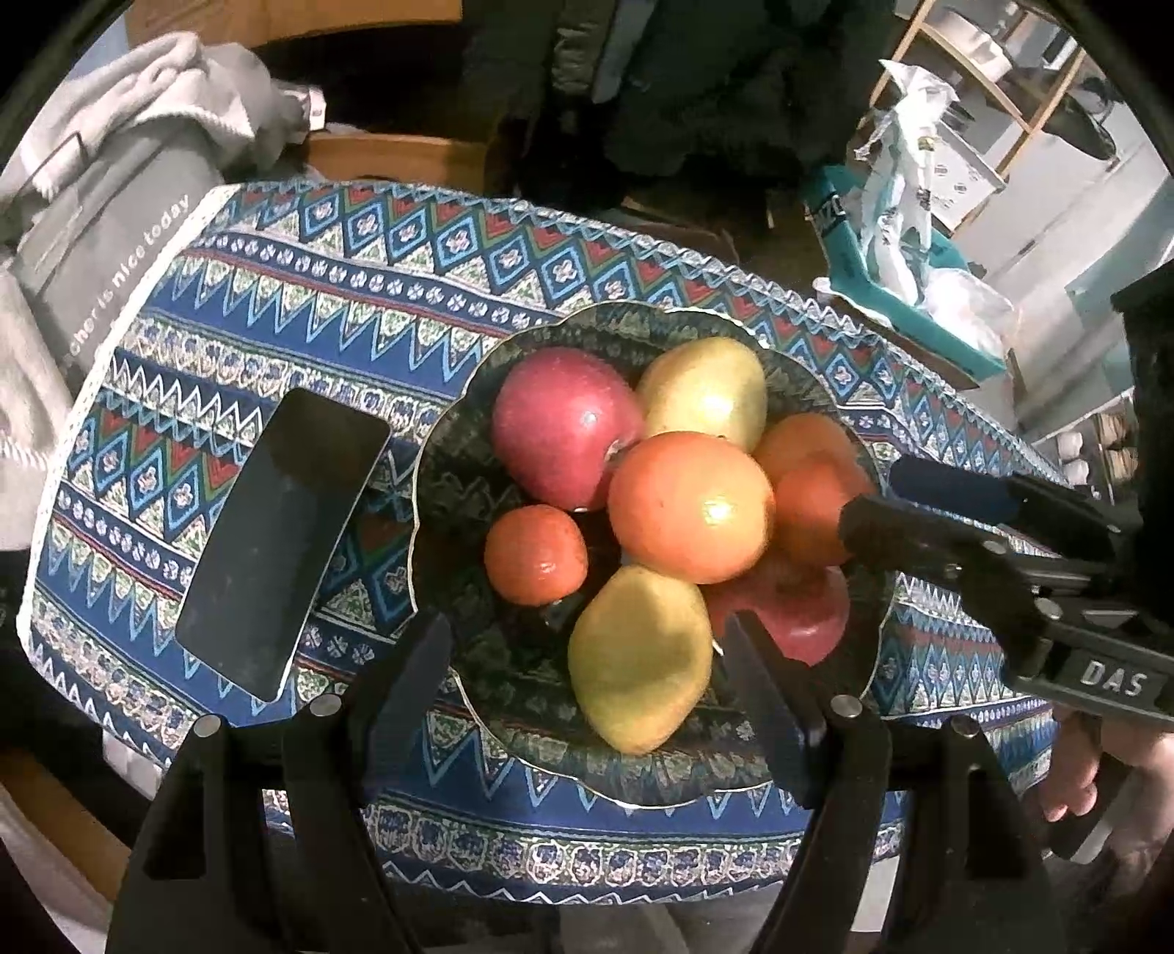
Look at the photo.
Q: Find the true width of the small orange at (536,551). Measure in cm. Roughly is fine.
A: 4 centimetres.
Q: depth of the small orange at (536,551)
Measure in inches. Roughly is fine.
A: 7 inches.
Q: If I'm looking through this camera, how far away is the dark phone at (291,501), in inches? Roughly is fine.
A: 8 inches.
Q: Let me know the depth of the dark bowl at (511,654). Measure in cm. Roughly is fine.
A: 20 centimetres.
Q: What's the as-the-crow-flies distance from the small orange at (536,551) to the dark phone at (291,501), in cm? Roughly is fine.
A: 13 centimetres.
